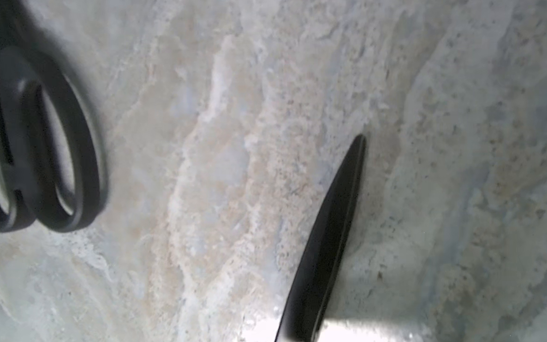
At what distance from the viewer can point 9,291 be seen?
0.600ft

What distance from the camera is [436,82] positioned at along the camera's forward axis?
8.2 centimetres

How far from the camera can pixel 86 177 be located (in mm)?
133

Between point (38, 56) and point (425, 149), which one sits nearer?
point (425, 149)

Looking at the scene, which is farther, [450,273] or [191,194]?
[191,194]

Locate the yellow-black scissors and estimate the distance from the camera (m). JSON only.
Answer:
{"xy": [328, 238], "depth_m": 0.097}

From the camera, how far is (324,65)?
0.096 m

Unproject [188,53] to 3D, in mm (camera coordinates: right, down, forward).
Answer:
(-27, -36, 116)

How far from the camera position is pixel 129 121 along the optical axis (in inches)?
5.16

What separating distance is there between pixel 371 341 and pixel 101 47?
0.138m

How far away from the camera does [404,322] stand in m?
0.092

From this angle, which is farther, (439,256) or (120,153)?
(120,153)

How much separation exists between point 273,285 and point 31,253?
0.416ft

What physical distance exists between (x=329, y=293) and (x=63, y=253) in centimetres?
12.7

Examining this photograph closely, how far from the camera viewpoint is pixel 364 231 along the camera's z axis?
0.096 metres

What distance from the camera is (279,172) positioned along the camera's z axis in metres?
0.108

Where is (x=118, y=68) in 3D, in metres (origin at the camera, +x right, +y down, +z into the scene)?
(-0.054, -0.034, 0.130)
